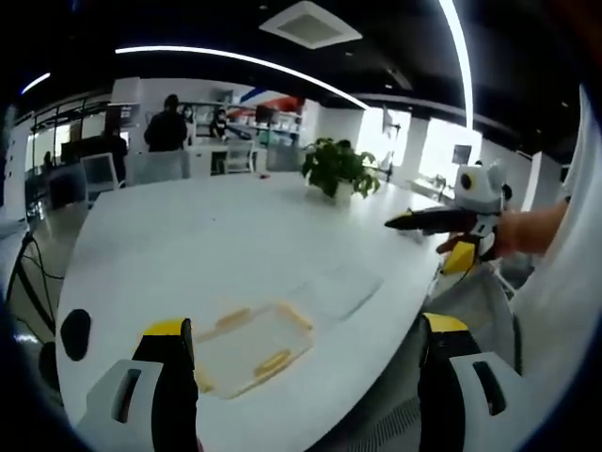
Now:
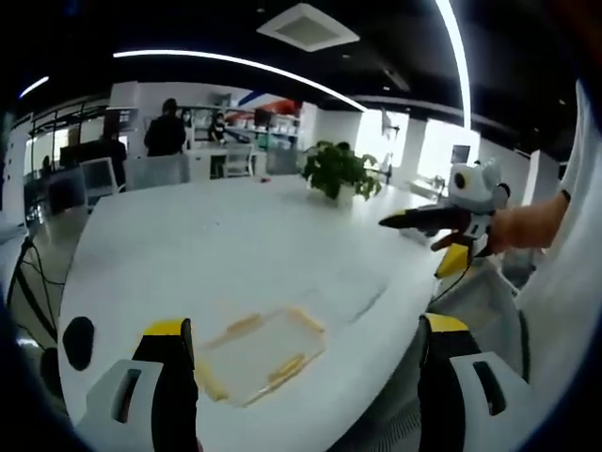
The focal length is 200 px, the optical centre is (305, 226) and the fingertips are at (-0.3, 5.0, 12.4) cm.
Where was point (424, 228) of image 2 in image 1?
[429, 229]
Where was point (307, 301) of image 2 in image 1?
[298, 298]
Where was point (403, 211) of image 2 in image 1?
[408, 211]
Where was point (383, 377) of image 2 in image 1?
[372, 375]
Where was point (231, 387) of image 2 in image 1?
[218, 379]
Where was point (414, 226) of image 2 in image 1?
[420, 227]
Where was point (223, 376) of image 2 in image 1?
[210, 369]
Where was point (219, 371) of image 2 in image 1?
[207, 364]
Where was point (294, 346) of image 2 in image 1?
[282, 341]
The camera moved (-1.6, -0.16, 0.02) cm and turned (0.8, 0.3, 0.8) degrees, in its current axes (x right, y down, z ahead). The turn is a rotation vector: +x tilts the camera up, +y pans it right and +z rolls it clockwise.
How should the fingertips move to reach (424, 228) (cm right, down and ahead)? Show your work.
Match in image 1: (429, 229)
Lens distortion: too large to triangulate
Depth ≈ 28.4 cm
Right of the camera ≈ 19.3 cm
Down from the camera ≈ 0.2 cm
Offset = (right, down, depth) - fingertips = (19.3, 0.2, 28.4) - (-0.3, 5.0, 12.4) = (19.6, -4.8, 16.0) cm
Would the fingertips close on that exact spot? no
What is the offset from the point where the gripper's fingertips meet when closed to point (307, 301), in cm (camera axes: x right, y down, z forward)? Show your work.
Match in image 1: (298, 298)
Lens distortion: small
With the camera's turn undone = (298, 298) rotated by (-0.8, -0.3, -0.8) degrees = (298, 301)
Disparity in x = 298 - 307 = -9 px, too small to triangulate
Depth ≈ 35.7 cm
Right of the camera ≈ 0.3 cm
Down from the camera ≈ 14.0 cm
Offset = (right, down, depth) - fingertips = (0.3, 14.0, 35.7) - (-0.3, 5.0, 12.4) = (0.6, 9.0, 23.3) cm
Would the fingertips close on that exact spot? no
